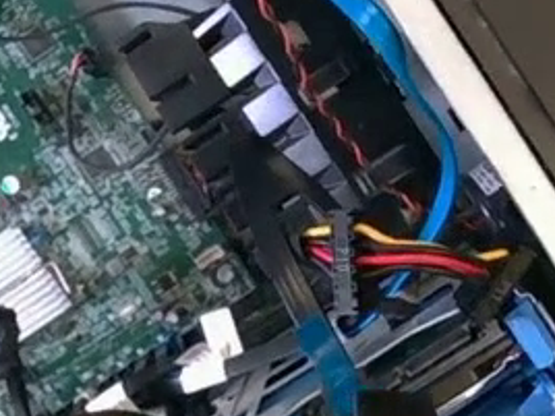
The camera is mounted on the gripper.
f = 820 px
Prompt: what depth is pixel (551,299) at
I need it in mm. A rough figure will do. Tell me briefly.
Response: 223 millimetres from the camera.

Prompt: Tell me how far into the scene pixel (371,375) sits, measured from the camera. I need it in mm. A rough figure will do. Tell me briefly.
Response: 238 millimetres.

Prompt: What's the distance to pixel (386,71) from the camera position? I need it in mm. A rough figure will do. Tell me briefly.
Response: Around 269 millimetres.

Prompt: In this photo, does pixel (13,185) lie less than 570 millimetres from the point the shot was taken from? Return a boolean.
Response: True

Prompt: So how far away from us is pixel (139,220) in this picture? I need it in mm. A rough figure will do. Tell me briefly.
Response: Around 371 millimetres.

